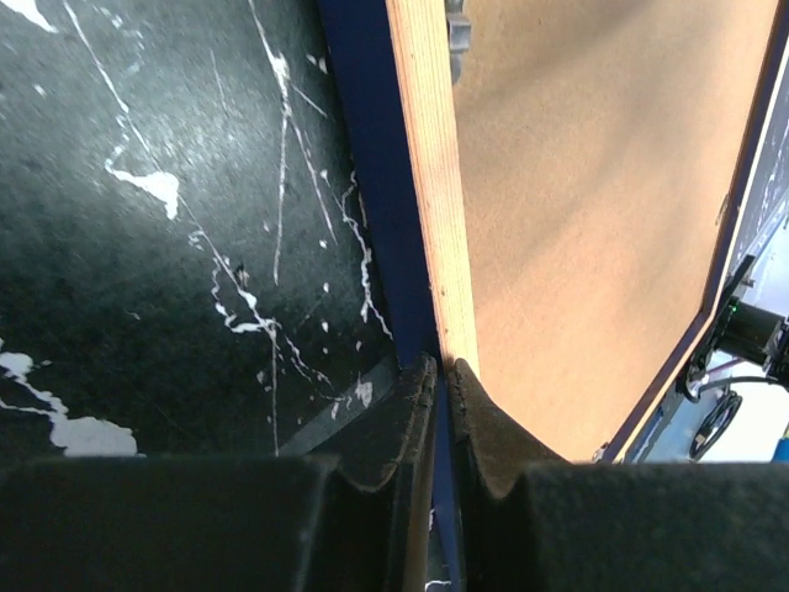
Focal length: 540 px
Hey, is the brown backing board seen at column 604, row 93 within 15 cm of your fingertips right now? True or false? true
